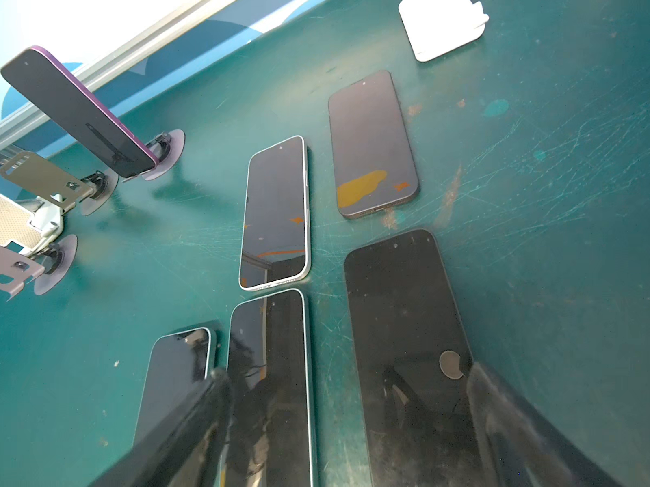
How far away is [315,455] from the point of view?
18.0 centimetres

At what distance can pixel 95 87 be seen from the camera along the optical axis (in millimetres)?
482

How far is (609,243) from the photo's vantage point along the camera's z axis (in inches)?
5.72

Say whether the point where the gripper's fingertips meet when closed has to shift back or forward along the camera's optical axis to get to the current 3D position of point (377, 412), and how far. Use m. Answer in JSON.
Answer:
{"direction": "forward", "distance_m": 0.071}

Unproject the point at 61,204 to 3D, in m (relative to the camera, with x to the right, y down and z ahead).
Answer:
(-0.386, -0.055, 0.431)

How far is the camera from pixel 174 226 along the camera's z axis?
34.2 cm

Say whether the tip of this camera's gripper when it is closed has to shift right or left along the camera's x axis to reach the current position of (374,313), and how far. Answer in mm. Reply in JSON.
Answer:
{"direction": "right", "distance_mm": 28}

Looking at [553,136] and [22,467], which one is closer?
[553,136]

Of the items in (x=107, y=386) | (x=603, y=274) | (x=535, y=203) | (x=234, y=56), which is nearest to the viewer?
(x=603, y=274)

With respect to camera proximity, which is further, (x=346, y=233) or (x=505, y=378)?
(x=346, y=233)

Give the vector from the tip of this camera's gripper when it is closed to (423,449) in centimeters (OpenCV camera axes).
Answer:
(4.8, 6.0, 5.4)

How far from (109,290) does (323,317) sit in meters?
0.29

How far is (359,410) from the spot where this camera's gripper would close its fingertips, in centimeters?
9.8

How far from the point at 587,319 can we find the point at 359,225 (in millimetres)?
151

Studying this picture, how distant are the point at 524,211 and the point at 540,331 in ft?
0.23

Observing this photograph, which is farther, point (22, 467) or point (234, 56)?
point (234, 56)

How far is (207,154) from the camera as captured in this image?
37.1cm

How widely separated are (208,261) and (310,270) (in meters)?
0.12

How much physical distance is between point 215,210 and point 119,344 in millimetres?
159

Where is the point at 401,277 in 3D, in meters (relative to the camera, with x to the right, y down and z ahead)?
(0.054, 0.021, 0.187)

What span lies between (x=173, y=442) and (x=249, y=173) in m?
0.27

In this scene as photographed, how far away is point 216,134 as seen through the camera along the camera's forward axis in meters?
0.38

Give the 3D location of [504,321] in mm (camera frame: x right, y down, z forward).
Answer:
(106, 43, 157)

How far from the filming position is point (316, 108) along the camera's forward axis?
0.31 meters

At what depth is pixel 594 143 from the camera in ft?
0.54

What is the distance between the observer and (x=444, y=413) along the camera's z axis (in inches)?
5.97

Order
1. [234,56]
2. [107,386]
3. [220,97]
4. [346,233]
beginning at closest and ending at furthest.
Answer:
[346,233] < [107,386] < [220,97] < [234,56]
